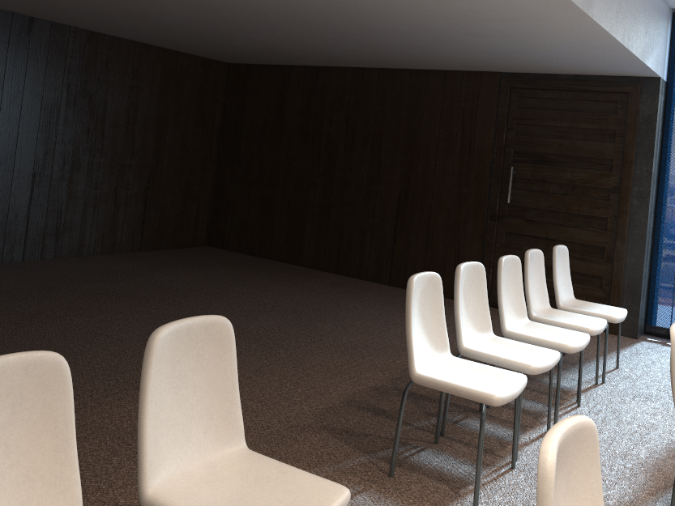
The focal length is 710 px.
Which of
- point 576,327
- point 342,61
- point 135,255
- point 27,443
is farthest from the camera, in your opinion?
point 135,255

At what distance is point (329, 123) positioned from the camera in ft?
27.8

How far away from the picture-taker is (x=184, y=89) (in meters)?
8.76

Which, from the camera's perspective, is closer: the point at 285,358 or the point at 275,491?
the point at 275,491

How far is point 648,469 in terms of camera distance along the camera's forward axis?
151 inches

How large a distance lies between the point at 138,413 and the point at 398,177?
20.1 ft

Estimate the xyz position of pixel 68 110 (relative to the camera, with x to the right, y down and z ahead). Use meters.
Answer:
(-2.85, -1.51, 7.50)

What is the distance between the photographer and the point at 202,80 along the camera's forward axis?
8985 mm

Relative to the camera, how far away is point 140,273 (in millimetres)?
7458

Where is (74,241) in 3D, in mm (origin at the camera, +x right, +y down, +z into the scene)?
(-2844, -139, 7926)

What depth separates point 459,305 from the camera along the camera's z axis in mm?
3978

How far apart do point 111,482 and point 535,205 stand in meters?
5.15

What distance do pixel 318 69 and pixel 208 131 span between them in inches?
69.0

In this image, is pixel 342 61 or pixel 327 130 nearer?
pixel 342 61

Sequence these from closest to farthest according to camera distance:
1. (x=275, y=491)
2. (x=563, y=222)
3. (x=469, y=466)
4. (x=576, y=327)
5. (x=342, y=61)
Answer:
(x=275, y=491) → (x=469, y=466) → (x=576, y=327) → (x=563, y=222) → (x=342, y=61)

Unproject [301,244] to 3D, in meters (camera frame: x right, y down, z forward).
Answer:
(-0.43, -0.11, 8.79)

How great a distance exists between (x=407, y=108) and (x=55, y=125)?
3774mm

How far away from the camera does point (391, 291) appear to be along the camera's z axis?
7866 mm

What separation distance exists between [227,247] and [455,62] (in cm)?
408

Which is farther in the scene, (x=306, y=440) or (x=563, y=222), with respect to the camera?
(x=563, y=222)

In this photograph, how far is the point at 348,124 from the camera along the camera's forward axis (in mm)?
8315

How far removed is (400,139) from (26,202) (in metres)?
3.98

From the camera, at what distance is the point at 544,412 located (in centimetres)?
453
